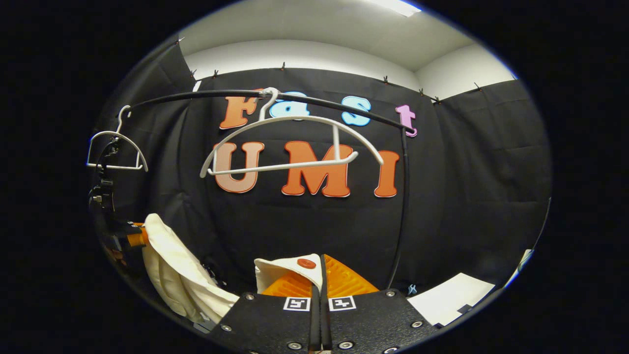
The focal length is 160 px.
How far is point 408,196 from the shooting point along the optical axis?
447 millimetres

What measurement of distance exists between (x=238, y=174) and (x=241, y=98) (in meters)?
0.595

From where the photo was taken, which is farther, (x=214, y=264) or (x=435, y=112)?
(x=435, y=112)

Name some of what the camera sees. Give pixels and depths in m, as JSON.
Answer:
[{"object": "rail", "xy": [314, 101], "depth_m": 0.317}]

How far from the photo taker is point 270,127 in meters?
0.859

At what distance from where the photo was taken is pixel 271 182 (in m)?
0.871

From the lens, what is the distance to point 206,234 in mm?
798

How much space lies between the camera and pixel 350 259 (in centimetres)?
86.7

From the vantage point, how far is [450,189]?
3.041 feet

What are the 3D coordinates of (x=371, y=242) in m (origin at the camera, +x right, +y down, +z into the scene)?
(0.356, 0.444, 0.885)

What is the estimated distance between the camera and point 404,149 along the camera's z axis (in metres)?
0.442

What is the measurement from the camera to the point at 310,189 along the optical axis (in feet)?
2.879

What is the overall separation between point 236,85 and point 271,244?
1.262 meters

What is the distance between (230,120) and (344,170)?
0.796 metres

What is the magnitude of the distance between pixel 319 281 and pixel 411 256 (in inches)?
49.26

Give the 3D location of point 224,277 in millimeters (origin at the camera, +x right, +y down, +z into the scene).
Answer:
(-651, 778, 780)
